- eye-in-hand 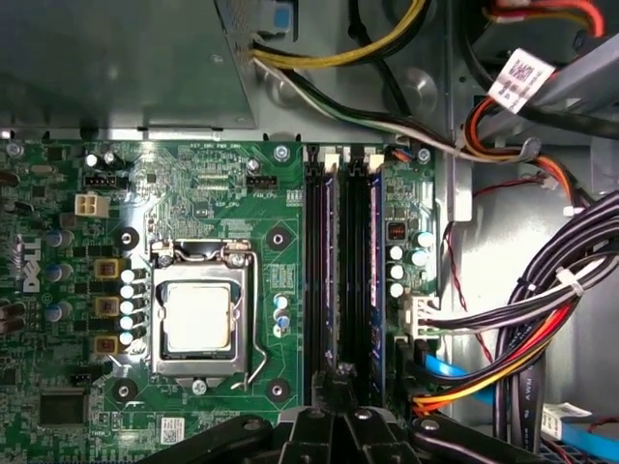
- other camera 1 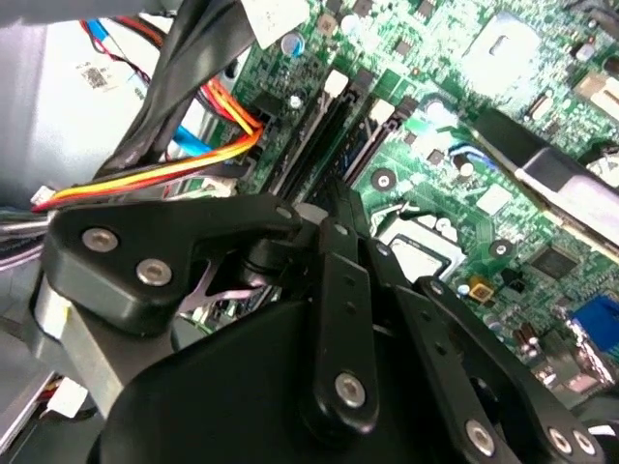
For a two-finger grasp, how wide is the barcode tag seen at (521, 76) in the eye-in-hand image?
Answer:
1.3 cm
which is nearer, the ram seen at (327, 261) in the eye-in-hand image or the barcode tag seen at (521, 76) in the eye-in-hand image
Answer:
The barcode tag
